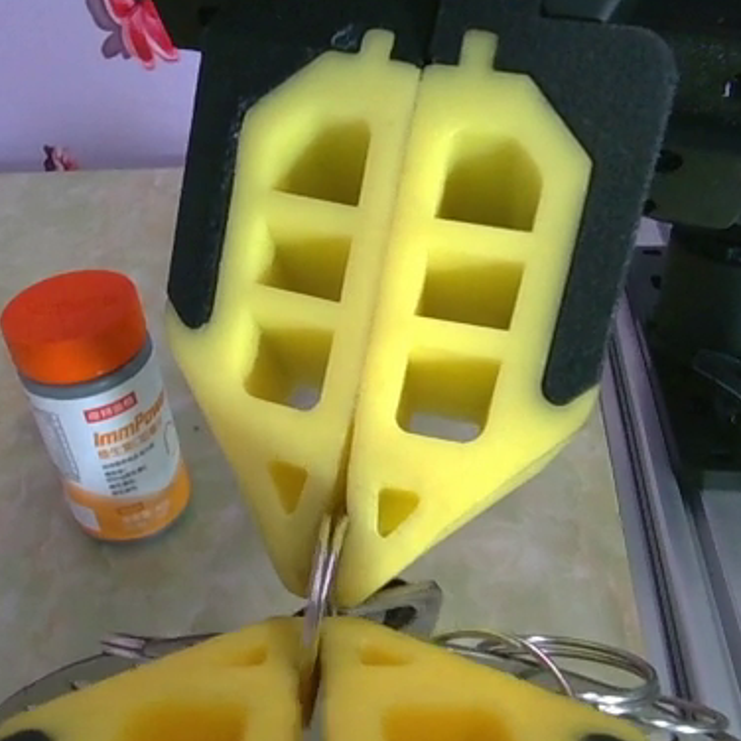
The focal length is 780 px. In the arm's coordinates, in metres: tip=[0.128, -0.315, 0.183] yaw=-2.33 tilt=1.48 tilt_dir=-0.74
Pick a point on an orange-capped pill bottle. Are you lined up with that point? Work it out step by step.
Orange-capped pill bottle: at (91, 408)
Going straight down, the gripper lands at: (312, 605)
Error right in the picture ≈ -0.093 m
Error up in the picture ≈ 0.162 m
Picture right, in the arm's axes = (cos(yaw), sin(yaw)) = (cos(-2.33), sin(-2.33)) = (-0.688, -0.725)
Picture up, in the arm's axes = (-sin(yaw), cos(yaw)) = (0.725, -0.688)
Move = error right × picture right + error up × picture up = -0.093 × (-0.688, -0.725) + 0.162 × (0.725, -0.688) = (0.181, -0.044) m
Goal = tip + move = (0.128, -0.315) + (0.181, -0.044) = (0.309, -0.359) m
Length of the move = √(0.181² + (-0.044)²) = 0.186 m
Lined up (within 0.02 m)? 0.186 ≥ 0.02, so no
